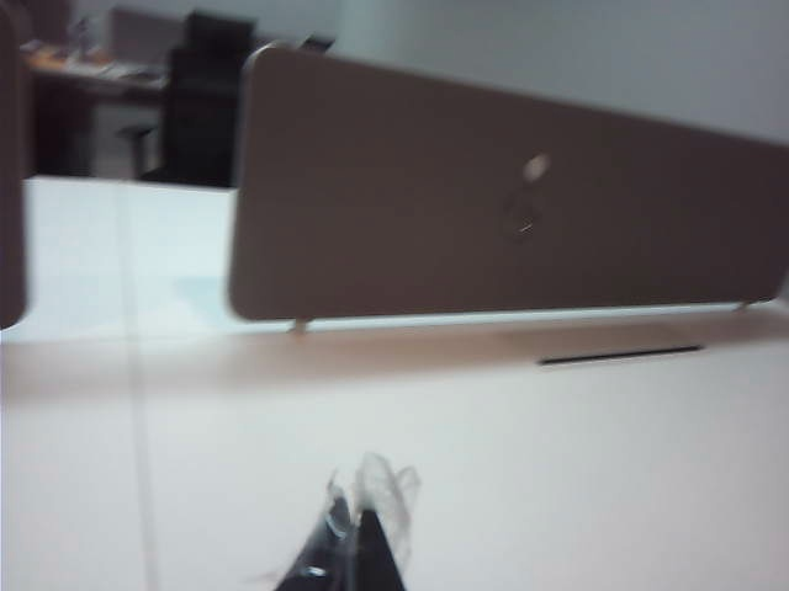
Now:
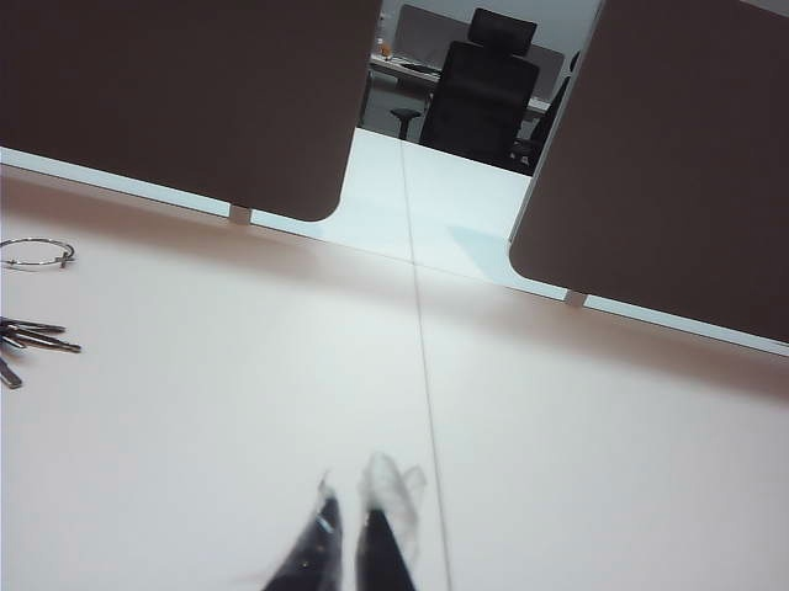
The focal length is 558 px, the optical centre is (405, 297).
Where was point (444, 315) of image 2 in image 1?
[166, 390]
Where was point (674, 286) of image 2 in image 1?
[378, 296]
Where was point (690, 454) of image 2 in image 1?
[392, 451]
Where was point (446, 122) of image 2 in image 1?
[186, 132]
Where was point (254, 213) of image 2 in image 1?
out of view
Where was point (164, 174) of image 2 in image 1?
out of view
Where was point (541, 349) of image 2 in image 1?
[266, 393]
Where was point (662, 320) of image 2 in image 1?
[381, 323]
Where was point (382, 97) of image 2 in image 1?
[109, 112]
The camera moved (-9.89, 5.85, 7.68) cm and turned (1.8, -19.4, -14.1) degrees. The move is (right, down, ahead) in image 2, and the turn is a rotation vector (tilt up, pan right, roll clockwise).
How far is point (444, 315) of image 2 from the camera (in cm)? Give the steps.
Same point in image 1: (166, 390)
Lens distortion: small
Corrected for the turn = (166, 390) rotated by (-1.8, 19.4, 14.1) degrees = (350, 365)
Disparity in x = 350 - 444 = -94 px
Pixels from centre = 350 - 405 = -55 px
Depth = (focal length × move right - pixels from centre × move ahead) / disparity = (558 × (-9.89) - (-55) × 7.68) / (-94) = (-5518.62 - (-422.4)) / (-94) = -5096.22 / (-94) = 54.2 cm
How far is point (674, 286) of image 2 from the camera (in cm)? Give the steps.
Same point in image 1: (378, 296)
Lens distortion: small
Corrected for the turn = (378, 296) rotated by (-1.8, 19.4, 14.1) degrees = (569, 331)
Disparity in x = 569 - 674 = -105 px
Pixels from centre = 569 - 405 = 164 px
Depth = (focal length × move right - pixels from centre × move ahead) / disparity = (558 × (-9.89) - 164 × 7.68) / (-105) = (-5518.62 - 1259.52) / (-105) = -6778.14 / (-105) = 64.6 cm
